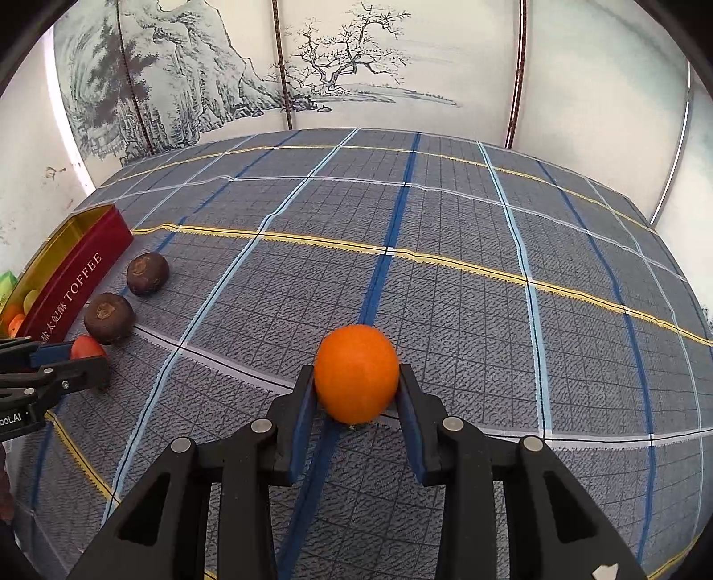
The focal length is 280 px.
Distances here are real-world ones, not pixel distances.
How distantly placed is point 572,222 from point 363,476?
0.305 meters

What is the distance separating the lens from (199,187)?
293 mm

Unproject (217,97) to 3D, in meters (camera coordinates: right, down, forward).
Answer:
(-0.343, -0.514, 0.476)

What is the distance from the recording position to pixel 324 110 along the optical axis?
493 mm

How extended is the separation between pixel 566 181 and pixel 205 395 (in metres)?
0.494

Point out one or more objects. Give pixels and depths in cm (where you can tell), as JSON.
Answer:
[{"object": "grey checked tablecloth", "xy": [490, 289], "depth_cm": 16.1}, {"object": "orange", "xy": [356, 374], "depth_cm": 9.7}, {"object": "painted screen", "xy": [334, 80], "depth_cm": 43.4}, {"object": "green packet", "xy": [7, 286]}]

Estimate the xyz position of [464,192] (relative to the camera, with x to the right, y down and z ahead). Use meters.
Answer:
(0.111, -0.112, 0.244)

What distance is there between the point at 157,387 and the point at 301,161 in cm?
29.6

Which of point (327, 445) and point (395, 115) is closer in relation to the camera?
point (327, 445)

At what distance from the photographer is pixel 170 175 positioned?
0.358m

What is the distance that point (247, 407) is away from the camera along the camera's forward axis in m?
0.120

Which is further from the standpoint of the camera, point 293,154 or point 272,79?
point 272,79

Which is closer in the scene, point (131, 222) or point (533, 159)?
point (131, 222)

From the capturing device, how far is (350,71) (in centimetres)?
41.2

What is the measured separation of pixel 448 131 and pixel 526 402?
21.19 inches

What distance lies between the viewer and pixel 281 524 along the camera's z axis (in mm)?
85

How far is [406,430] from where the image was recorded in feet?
0.284

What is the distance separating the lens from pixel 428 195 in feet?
0.782
